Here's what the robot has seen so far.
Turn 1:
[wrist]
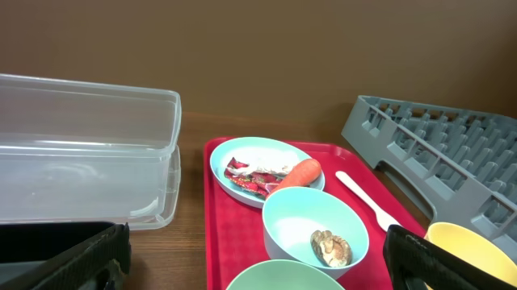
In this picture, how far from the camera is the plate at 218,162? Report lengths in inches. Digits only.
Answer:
16.7
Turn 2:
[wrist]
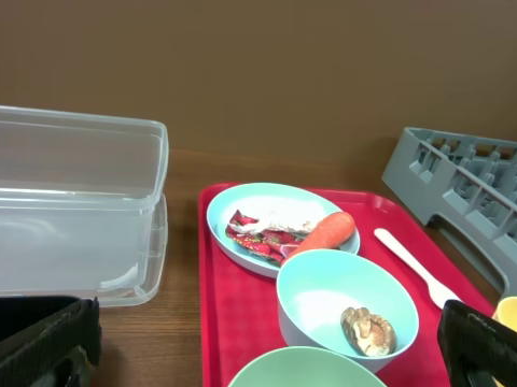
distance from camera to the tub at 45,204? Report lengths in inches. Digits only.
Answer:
15.8
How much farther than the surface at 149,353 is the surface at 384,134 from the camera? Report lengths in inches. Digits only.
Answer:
14.6
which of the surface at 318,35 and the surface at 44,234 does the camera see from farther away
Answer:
surface at 318,35
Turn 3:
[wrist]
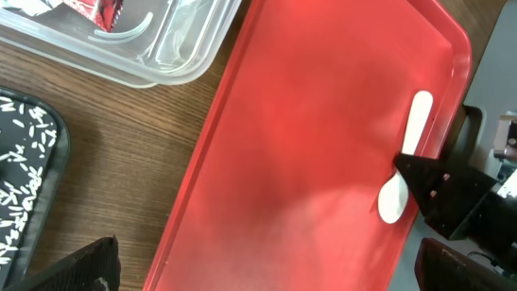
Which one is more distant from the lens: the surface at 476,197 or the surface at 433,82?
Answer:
surface at 433,82
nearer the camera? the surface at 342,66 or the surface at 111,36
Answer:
surface at 111,36
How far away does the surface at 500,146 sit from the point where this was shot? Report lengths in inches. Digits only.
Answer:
10.9
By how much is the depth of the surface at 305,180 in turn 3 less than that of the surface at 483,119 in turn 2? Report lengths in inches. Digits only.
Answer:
13.8
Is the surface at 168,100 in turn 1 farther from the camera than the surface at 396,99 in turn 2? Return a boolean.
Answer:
False
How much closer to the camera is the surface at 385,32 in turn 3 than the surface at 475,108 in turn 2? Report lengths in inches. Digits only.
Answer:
12.8
